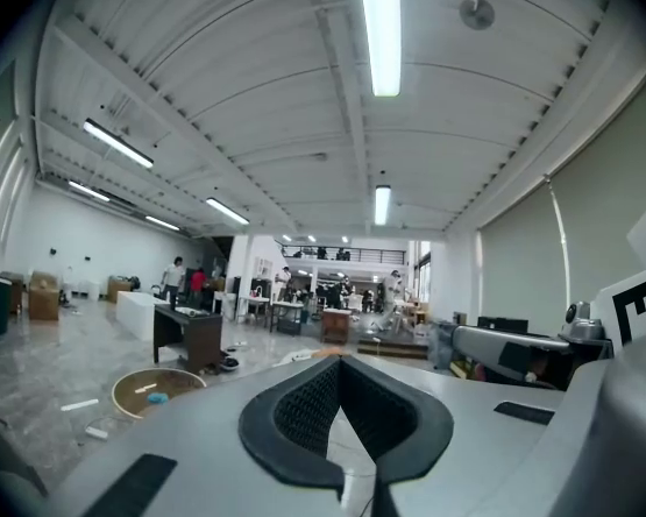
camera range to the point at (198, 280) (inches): 186.1
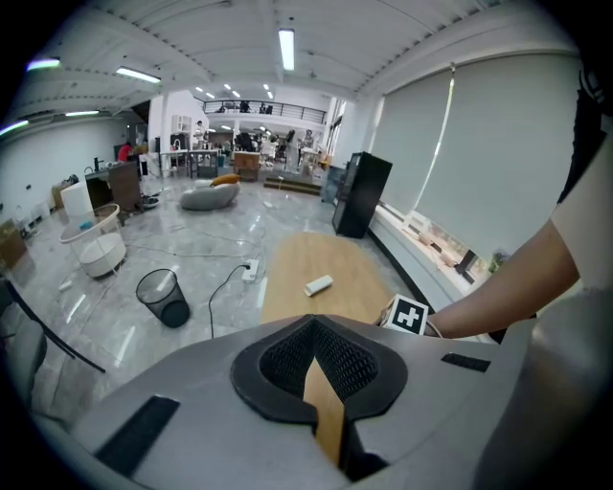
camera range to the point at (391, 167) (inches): 56.2
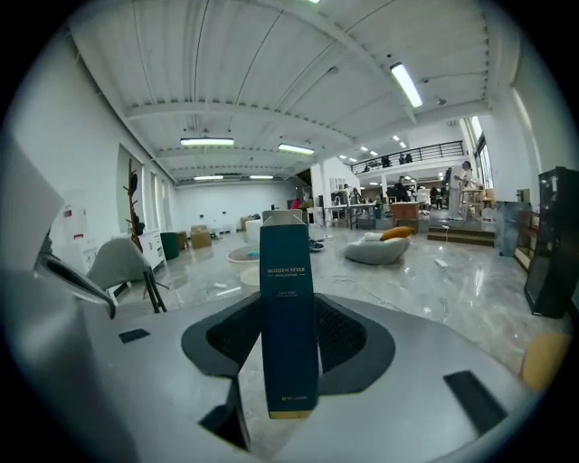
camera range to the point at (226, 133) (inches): 108.0
